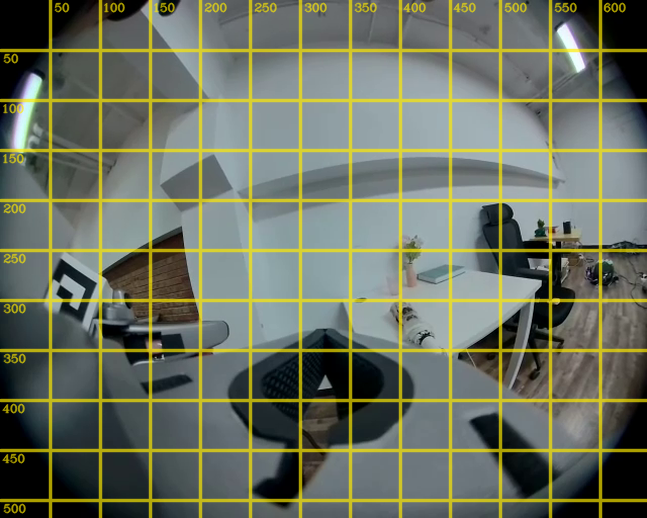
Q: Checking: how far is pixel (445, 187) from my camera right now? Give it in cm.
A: I'd say 89.4 cm.
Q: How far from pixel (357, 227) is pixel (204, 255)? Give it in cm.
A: Roughly 89.5 cm.
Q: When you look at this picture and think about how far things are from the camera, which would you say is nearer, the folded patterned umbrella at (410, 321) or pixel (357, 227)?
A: The closer one is the folded patterned umbrella at (410, 321).
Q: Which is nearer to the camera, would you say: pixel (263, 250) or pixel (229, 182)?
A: It's pixel (229, 182).
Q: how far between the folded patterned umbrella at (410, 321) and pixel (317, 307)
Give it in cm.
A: Best guess: 61.3 cm.
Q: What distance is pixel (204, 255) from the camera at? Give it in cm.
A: Around 71.9 cm.
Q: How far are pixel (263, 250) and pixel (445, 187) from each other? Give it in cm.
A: roughly 134.9 cm
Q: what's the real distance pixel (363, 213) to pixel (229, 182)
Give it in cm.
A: About 78.3 cm.
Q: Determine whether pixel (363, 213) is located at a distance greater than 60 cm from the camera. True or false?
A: True.
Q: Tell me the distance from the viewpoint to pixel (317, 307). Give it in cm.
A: Looks like 90.8 cm.
